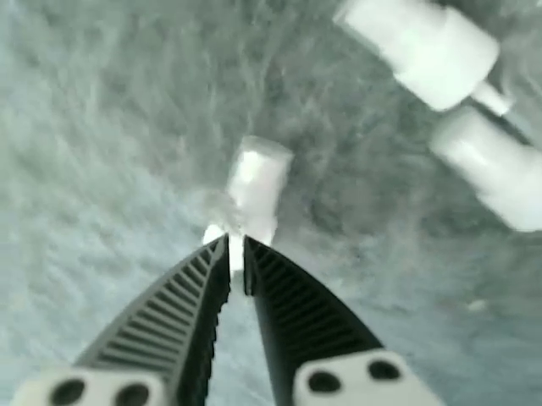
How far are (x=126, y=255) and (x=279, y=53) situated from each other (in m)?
0.099

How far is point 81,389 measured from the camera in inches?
2.79

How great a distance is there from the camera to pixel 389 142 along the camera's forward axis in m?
0.135

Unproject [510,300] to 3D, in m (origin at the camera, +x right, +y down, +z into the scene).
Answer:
(0.096, 0.038, 0.153)

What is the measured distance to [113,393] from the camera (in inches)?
2.69

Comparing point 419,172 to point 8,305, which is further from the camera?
point 8,305

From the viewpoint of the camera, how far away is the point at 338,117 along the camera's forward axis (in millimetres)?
133

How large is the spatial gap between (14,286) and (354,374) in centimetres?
15.7

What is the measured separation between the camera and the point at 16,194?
0.151m

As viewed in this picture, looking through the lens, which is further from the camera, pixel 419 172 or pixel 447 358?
pixel 447 358

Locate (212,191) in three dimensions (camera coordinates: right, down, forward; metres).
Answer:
(-0.022, -0.005, 0.145)

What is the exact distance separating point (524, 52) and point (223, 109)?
101mm

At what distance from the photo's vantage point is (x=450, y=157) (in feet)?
0.417

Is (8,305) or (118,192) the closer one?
(118,192)

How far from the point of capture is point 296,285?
105mm

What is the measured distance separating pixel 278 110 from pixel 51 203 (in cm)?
9.6

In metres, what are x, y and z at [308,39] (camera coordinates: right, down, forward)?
(0.013, -0.054, 0.126)

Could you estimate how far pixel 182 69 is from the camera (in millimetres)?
131

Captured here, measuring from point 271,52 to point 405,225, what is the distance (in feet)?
0.260

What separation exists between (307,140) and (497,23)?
70 mm

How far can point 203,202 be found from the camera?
147mm

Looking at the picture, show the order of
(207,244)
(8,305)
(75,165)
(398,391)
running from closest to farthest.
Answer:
(398,391), (207,244), (75,165), (8,305)

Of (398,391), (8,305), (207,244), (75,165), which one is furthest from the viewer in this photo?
(8,305)
